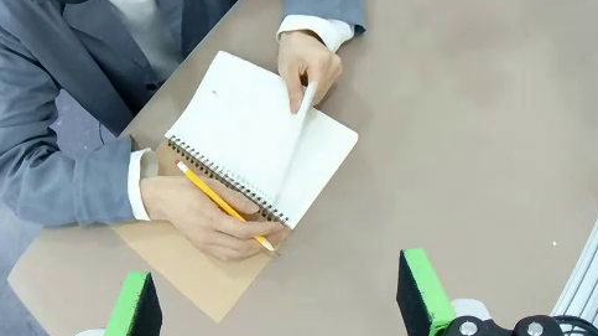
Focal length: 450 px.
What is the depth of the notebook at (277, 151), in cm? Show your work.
Real span: about 21.2 cm
Opposite edges: (195, 94), (326, 184)
Span in the image = sqrt((326 - 195)^2 + (184 - 94)^2) = 159 px
Depth = focal length * real span / span in the image = 450 * 21.2 / 159 = 60.0 cm
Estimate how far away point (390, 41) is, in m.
0.577
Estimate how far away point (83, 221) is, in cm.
54.3
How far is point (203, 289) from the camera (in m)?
0.514
